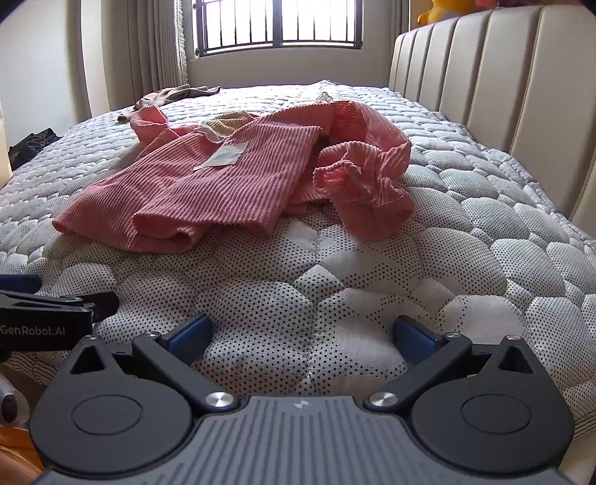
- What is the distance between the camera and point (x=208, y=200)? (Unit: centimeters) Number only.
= 19.1
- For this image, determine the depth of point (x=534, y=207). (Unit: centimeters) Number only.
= 24.5
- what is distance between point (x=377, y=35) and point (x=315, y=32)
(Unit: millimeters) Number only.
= 477
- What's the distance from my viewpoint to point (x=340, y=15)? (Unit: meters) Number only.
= 1.547
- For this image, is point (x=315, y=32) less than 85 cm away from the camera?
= no
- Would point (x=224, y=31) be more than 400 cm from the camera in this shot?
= no
